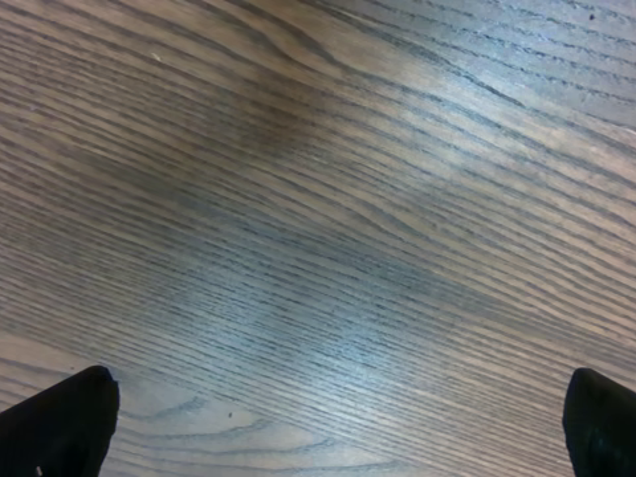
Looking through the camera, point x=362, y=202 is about 15 cm away.
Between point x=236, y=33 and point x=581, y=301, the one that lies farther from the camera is point x=581, y=301.
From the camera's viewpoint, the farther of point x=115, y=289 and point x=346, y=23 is point x=115, y=289.
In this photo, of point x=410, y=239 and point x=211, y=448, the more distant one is point x=211, y=448.
